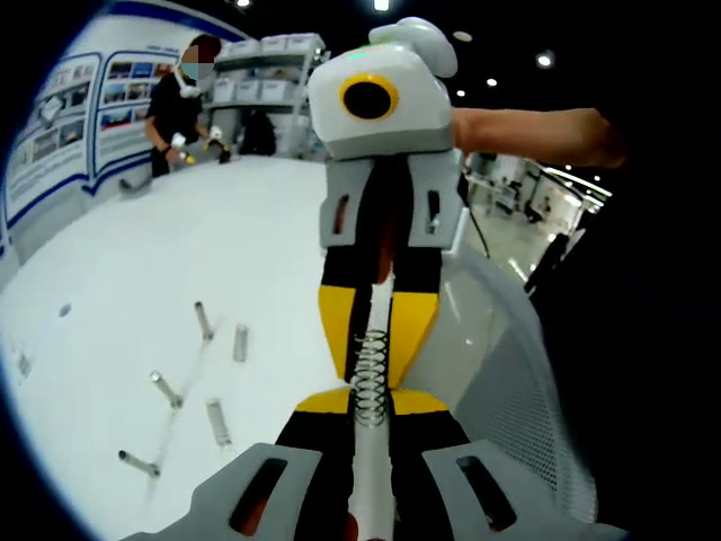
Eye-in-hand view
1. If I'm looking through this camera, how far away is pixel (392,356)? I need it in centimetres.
Its depth is about 10.2 centimetres.
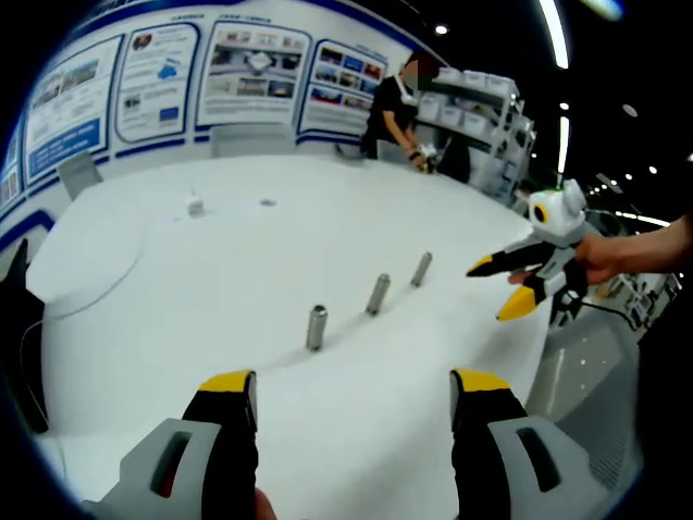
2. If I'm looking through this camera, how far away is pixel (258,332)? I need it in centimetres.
Its depth is about 22.6 centimetres.
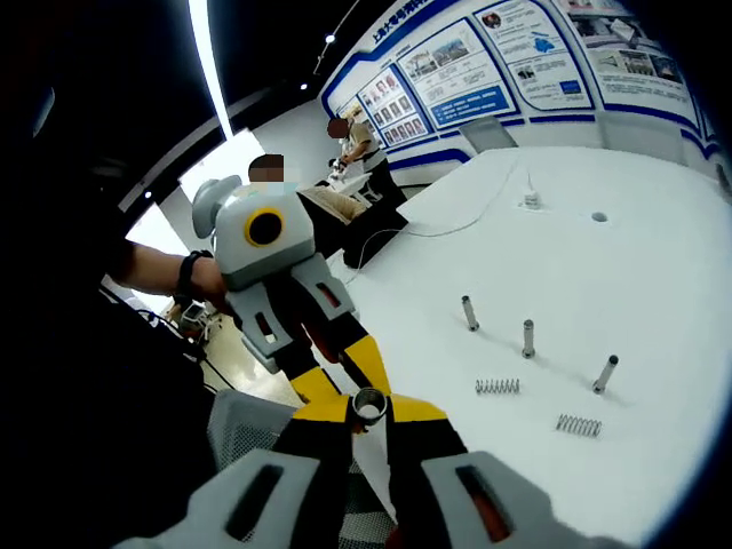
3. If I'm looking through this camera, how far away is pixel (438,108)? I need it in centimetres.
Its depth is about 211.5 centimetres.
